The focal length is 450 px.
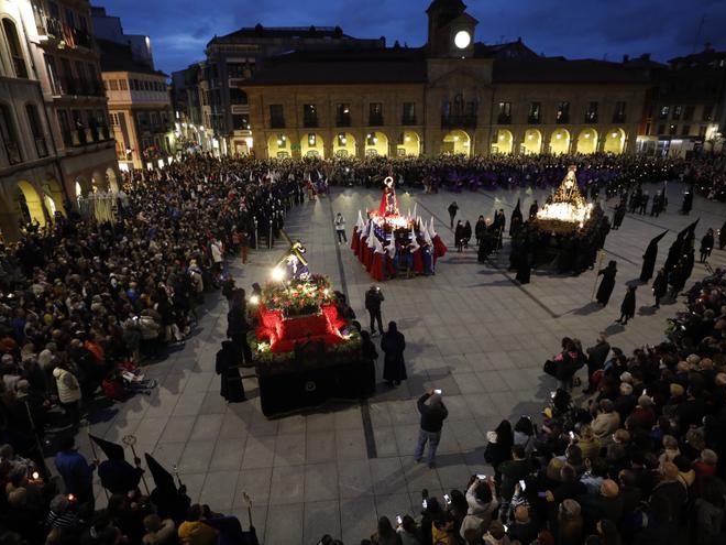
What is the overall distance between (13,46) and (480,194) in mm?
25346

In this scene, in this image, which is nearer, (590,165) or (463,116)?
(590,165)

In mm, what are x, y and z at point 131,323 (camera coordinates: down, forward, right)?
(1144, 10207, -5236)

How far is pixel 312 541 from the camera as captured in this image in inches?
238

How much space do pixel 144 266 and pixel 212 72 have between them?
51008mm

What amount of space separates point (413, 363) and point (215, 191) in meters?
18.8

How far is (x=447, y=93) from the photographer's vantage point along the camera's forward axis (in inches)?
1746

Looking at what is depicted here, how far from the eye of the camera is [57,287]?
442 inches

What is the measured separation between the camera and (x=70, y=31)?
2317 centimetres

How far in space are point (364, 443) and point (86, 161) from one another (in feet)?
78.7

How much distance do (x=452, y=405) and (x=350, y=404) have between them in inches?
78.9

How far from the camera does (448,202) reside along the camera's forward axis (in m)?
27.8

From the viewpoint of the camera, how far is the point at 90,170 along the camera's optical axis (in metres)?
24.8

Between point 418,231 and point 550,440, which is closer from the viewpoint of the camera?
point 550,440

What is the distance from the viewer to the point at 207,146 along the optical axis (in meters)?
66.2

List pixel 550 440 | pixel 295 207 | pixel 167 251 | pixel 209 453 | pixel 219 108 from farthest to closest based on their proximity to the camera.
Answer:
1. pixel 219 108
2. pixel 295 207
3. pixel 167 251
4. pixel 209 453
5. pixel 550 440

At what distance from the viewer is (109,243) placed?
1616cm

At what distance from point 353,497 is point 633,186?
31946 mm

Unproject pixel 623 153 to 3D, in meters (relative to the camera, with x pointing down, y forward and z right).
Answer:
(-12.69, 47.33, 27.80)

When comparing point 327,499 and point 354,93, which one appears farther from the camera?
point 354,93

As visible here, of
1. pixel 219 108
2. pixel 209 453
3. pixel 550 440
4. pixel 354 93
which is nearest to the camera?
pixel 550 440

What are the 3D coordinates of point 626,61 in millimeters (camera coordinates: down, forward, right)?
(-27728, 58159, 34604)

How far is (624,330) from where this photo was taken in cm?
1154
